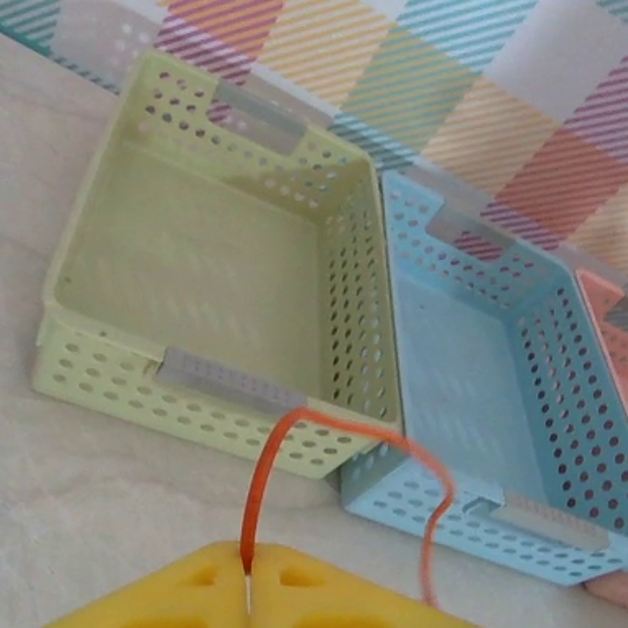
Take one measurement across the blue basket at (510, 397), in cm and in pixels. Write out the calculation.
True size ≈ 31.8 cm
Edges: (430, 191), (570, 582)
Size in the image = √((570 - 430)² + (582 - 191)²) = 415 px
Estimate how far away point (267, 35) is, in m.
0.557
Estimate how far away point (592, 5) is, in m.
0.498
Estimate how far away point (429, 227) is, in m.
0.567
